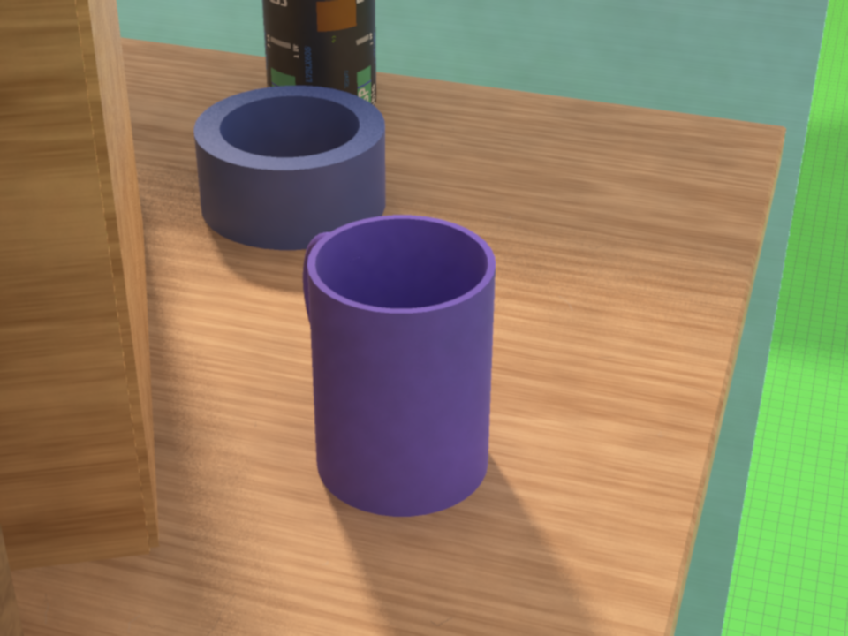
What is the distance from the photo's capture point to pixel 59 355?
51.1 cm

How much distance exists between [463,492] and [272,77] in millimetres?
375

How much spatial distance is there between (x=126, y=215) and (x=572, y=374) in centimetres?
22.2

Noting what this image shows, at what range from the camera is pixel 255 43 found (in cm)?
116.8

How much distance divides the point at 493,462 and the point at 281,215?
206 mm

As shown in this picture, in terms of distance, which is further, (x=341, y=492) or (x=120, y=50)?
(x=120, y=50)

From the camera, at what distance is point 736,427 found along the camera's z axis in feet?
4.027

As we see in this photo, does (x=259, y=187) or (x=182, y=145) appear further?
(x=182, y=145)

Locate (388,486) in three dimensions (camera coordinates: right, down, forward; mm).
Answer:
(-14, 68, 580)

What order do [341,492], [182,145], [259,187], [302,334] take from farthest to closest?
[182,145], [259,187], [302,334], [341,492]

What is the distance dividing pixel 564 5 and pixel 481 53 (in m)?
0.078

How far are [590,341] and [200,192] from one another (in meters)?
0.237

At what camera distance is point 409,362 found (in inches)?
21.47

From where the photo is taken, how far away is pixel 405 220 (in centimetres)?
59.2

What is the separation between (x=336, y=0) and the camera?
83.7 centimetres

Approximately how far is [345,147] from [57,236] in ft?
0.959

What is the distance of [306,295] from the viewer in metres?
0.634

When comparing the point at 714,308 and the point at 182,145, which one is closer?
the point at 714,308

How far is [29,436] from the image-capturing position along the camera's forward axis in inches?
20.77

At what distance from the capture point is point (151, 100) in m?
0.918

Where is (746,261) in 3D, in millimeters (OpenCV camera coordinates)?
(170, -30, 757)

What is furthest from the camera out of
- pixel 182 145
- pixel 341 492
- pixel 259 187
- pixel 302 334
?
pixel 182 145

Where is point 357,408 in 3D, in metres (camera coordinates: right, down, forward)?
(-0.026, 0.035, 0.563)
